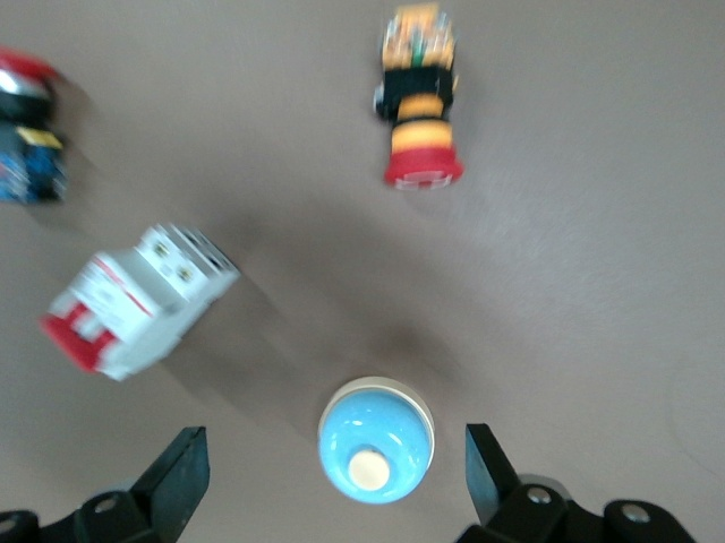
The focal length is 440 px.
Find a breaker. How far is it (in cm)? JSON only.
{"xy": [129, 306], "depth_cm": 19.3}
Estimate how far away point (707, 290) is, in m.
0.22
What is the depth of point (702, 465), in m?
0.23
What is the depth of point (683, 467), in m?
0.23
